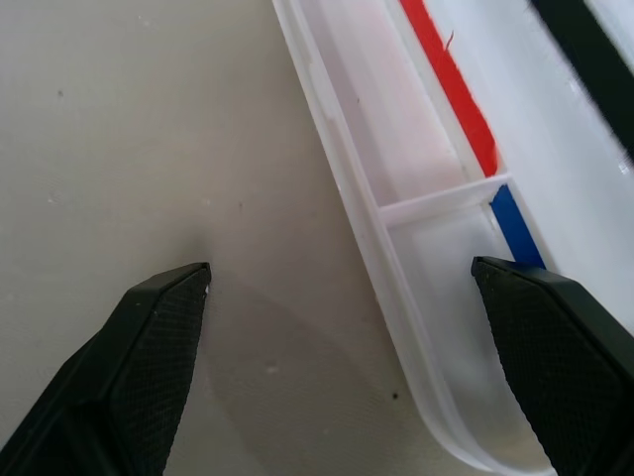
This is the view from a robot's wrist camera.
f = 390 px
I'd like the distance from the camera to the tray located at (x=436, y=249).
0.105 m.
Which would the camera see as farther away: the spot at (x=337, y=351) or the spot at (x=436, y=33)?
The spot at (x=436, y=33).
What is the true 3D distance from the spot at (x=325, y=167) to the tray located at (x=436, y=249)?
0.041 m.
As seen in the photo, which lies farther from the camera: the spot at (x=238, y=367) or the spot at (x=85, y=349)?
The spot at (x=238, y=367).
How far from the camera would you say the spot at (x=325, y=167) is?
0.121 m.
